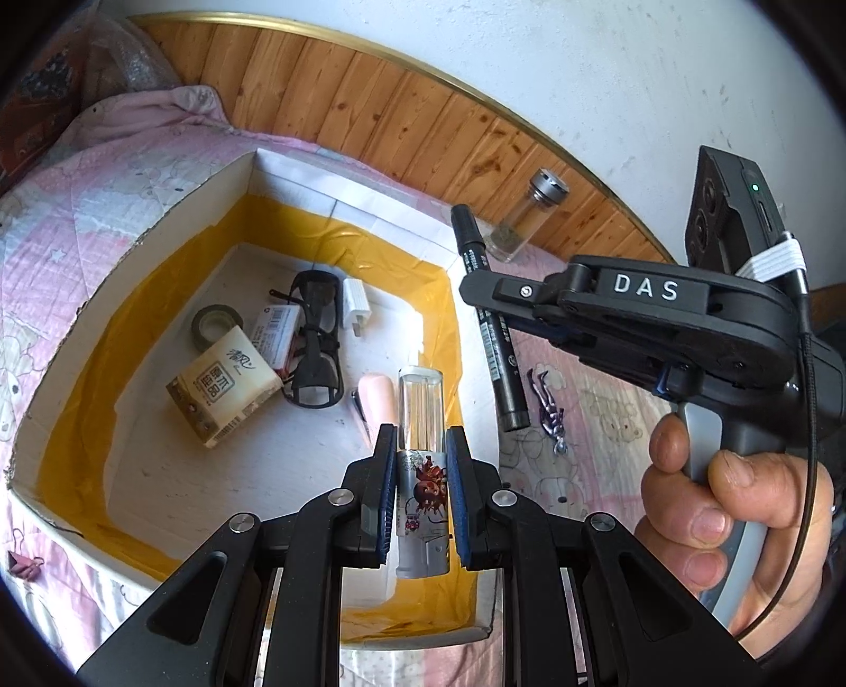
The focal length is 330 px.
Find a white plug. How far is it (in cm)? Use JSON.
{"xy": [357, 308], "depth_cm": 29.9}
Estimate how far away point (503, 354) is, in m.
0.146
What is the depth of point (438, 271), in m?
0.320
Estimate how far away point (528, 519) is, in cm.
6.7
